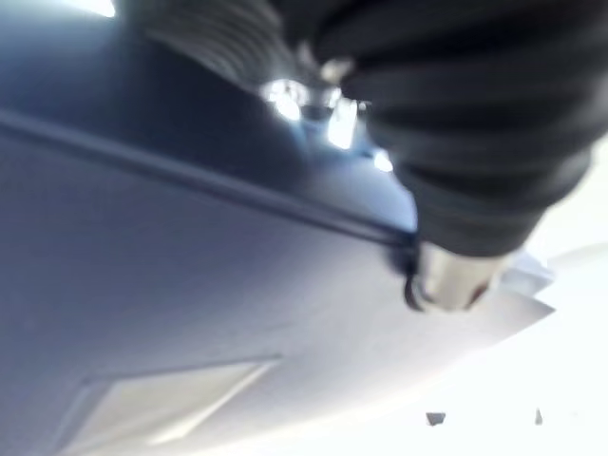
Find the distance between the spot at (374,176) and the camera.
9.5 centimeters
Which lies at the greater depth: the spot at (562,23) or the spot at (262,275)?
the spot at (262,275)
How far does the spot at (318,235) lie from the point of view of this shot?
7.4 centimeters
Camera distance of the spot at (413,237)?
8.9 centimeters
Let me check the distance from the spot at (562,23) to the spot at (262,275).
7.2 centimeters
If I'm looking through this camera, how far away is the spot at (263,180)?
6.3 centimeters
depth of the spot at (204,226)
6.2 centimeters
